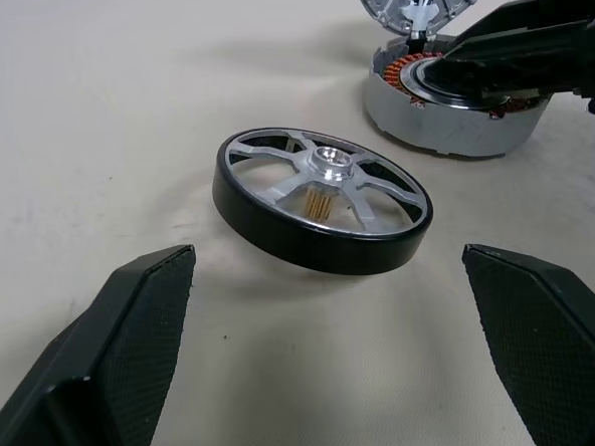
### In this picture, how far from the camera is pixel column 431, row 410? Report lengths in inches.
4.5

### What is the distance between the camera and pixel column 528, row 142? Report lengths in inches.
8.4

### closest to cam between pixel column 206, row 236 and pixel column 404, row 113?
pixel column 206, row 236

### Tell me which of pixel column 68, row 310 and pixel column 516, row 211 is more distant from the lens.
pixel column 516, row 211

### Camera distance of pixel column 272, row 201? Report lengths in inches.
4.8

